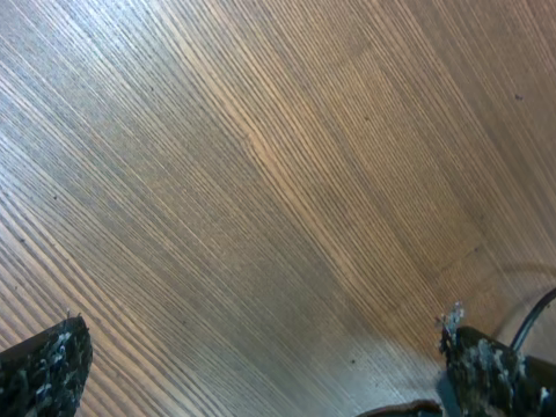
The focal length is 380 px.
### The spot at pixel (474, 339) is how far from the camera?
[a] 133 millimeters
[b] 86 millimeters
[b]

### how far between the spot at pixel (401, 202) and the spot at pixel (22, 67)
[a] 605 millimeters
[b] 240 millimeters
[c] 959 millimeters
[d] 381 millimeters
[b]

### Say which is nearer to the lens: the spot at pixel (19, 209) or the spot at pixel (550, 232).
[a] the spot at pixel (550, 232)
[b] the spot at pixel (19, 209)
[b]

